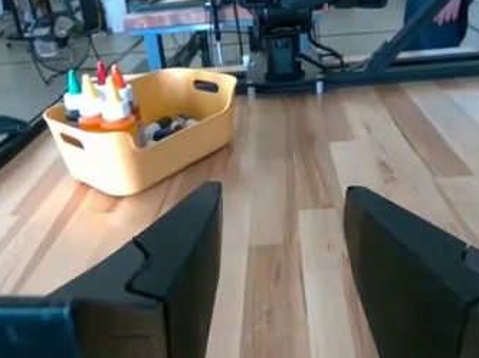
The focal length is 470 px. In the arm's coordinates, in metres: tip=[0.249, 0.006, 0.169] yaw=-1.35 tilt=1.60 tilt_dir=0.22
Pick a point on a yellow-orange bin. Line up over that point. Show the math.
Yellow-orange bin: pixel (121, 167)
Where the gripper would land: below the image
Gap right in the image ~ -0.154 m
Gap up in the image ~ 0.330 m
Image right, in the arm's axes = (cos(yaw), sin(yaw)) = (cos(-1.35), sin(-1.35)) = (0.219, -0.976)
Image up, in the arm's axes = (-sin(yaw), cos(yaw)) = (0.976, 0.219)
Move = gap right * image right + gap up * image up = -0.154 * (0.219, -0.976) + 0.330 * (0.976, 0.219) = (0.288, 0.223) m
Target = tip + move = (0.249, 0.006) + (0.288, 0.223) = (0.537, 0.229) m
Distance to move = sqrt(0.288**2 + 0.223**2) = 0.364 m
Lined up before the move (within 0.02 m)? 0.364 >= 0.02, so no
